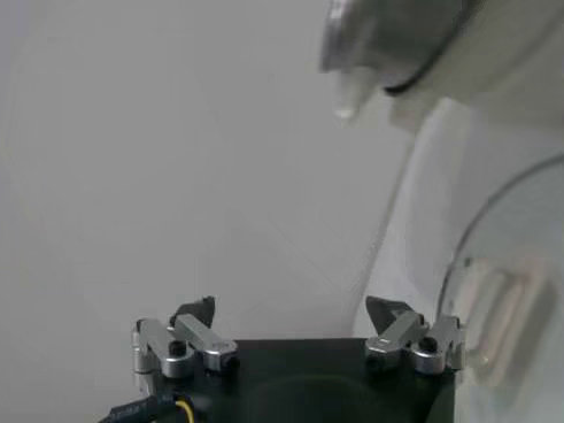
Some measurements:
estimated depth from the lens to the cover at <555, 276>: 309 millimeters
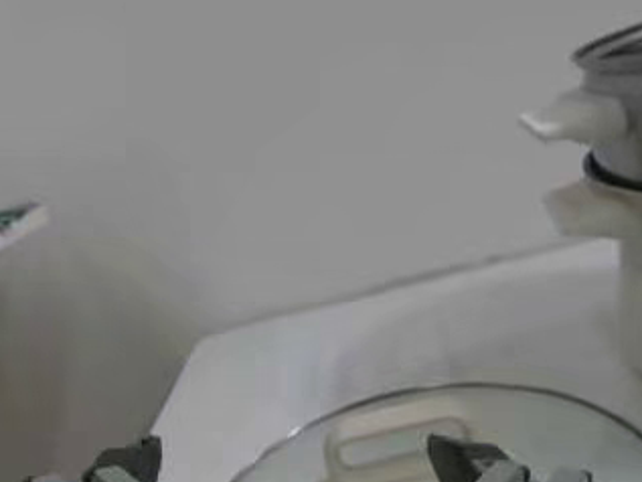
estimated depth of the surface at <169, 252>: 782 millimeters
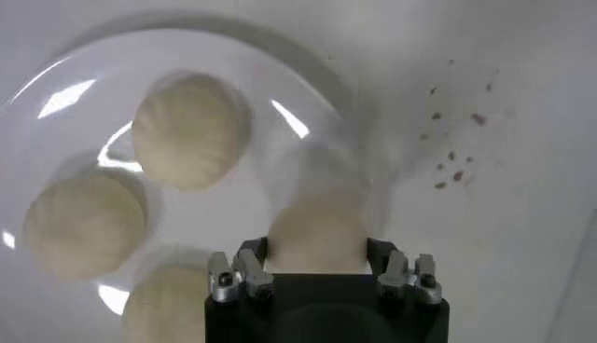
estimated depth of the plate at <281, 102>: 261 millimeters
